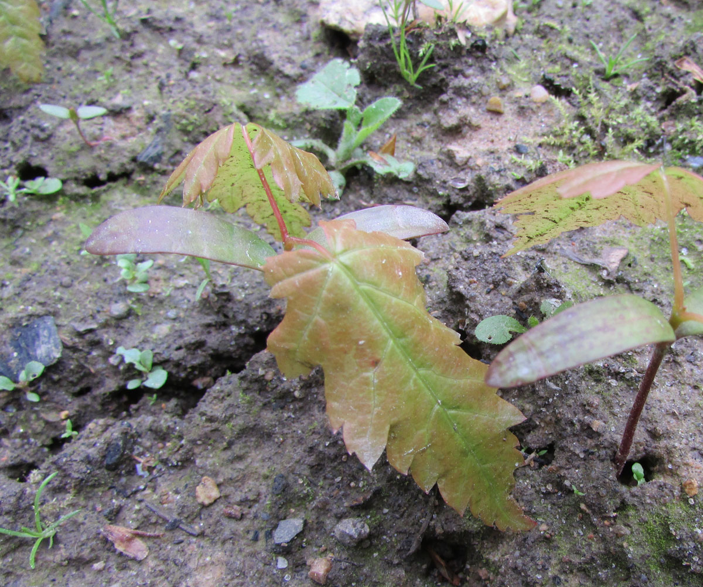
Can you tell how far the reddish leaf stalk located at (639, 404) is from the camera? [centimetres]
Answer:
9.0 centimetres
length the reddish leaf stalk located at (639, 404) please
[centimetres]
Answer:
2.0 centimetres
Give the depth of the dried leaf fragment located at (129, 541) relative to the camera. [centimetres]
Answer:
10.3 centimetres
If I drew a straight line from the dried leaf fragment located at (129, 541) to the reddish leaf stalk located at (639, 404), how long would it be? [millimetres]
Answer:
85 millimetres
